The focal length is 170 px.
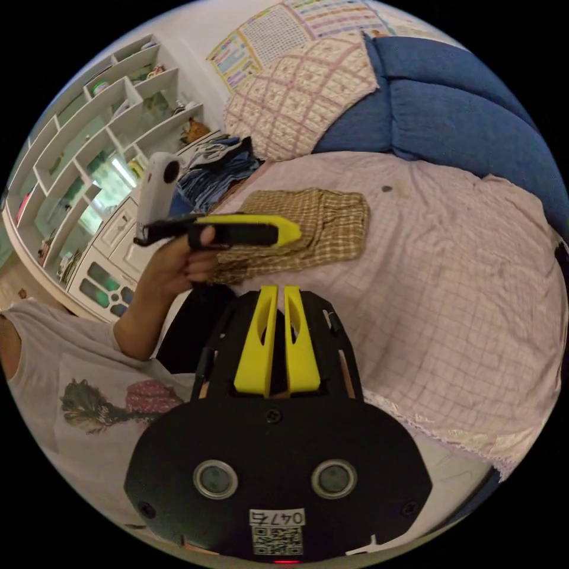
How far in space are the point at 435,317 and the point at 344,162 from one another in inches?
22.16

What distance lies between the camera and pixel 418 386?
0.472 ft

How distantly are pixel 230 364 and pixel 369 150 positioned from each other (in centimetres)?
73.5

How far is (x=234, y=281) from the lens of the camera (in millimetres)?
351

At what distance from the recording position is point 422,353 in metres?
0.158

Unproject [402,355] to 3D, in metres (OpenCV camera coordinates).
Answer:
(0.144, 0.082, 0.170)

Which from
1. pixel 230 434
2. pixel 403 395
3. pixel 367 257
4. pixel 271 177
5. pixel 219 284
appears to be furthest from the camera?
pixel 271 177

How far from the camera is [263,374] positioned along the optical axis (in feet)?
0.208

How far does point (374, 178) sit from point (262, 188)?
0.412 m

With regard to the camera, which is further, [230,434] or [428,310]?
[428,310]

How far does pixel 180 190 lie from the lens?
0.674m

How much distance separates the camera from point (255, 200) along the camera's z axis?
0.418 metres

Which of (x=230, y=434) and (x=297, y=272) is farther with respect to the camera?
(x=297, y=272)

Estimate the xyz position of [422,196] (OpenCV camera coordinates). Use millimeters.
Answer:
(310, -213, 268)

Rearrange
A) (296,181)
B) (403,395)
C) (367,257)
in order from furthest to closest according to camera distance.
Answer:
(296,181) → (367,257) → (403,395)

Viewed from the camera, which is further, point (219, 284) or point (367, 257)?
point (219, 284)

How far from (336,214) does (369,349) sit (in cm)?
23.0

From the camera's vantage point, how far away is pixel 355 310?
0.219 metres

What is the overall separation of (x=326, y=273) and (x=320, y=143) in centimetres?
61.6

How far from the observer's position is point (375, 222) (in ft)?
0.924

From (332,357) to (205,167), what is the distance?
3.027ft

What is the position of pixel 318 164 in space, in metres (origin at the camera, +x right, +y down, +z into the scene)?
(0.117, -0.467, 0.514)

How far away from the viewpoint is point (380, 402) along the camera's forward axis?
0.157 metres
